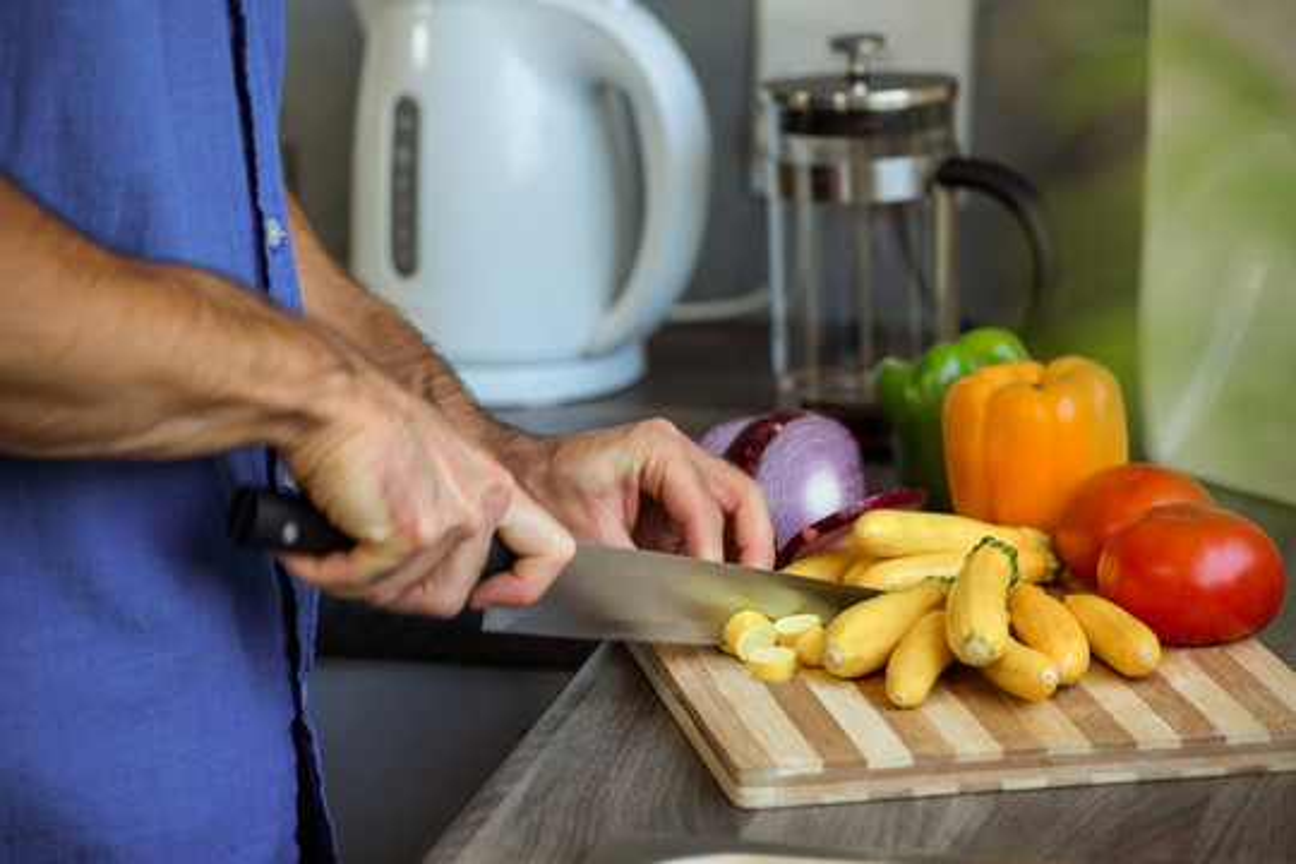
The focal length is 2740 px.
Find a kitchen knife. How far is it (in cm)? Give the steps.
Pixel: (586, 584)
Opposite edges: (231, 531), (874, 594)
Span in the image = √((874 − 231)² + (594 − 531)²) = 646 px
Actual span ≈ 27.4 cm
Distance = focal length × actual span ÷ span in the image = 2740 × 27.4 ÷ 646 = 116.2 cm
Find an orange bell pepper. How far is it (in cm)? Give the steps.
Pixel: (1030, 438)
Opposite edges: (951, 486), (1119, 385)
Span in the image = √((1119 − 951)² + (486 − 385)²) = 196 px
Actual span ≈ 9.4 cm
Distance = focal length × actual span ÷ span in the image = 2740 × 9.4 ÷ 196 = 131.4 cm
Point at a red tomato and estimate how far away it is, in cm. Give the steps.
Pixel: (1194, 574)
Opposite edges: (1100, 560), (1282, 589)
Span in the image = √((1282 − 1100)² + (589 − 560)²) = 184 px
Actual span ≈ 7.9 cm
Distance = focal length × actual span ÷ span in the image = 2740 × 7.9 ÷ 184 = 117.6 cm
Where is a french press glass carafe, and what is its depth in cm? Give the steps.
Pixel: (867, 226)
Opposite edges: (862, 442), (882, 39)
Span in the image = √((882 − 862)² + (442 − 39)²) = 403 px
Actual span ≈ 23.6 cm
Distance = focal length × actual span ÷ span in the image = 2740 × 23.6 ÷ 403 = 160.5 cm
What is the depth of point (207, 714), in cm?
108.7
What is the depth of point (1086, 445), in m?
1.304
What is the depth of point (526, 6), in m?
1.566
